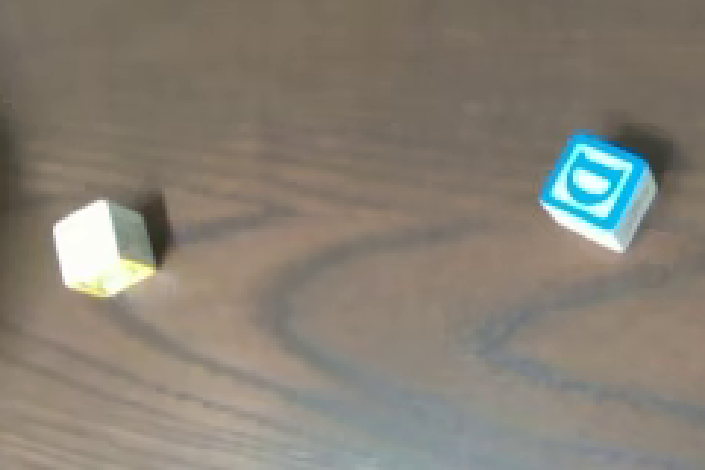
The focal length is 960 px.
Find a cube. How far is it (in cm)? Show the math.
Pixel: (101, 236)
Edge pixels: (92, 204), (114, 293)
Size in pixels = √((114 − 92)² + (293 − 204)²) = 92 px
Physical size ≈ 4.1 cm
Depth = focal length × physical size ÷ size in pixels = 960 × 4.1 ÷ 92 = 42.8 cm
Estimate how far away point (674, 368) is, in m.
0.34
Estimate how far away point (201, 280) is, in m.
0.43
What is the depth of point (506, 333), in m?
0.37
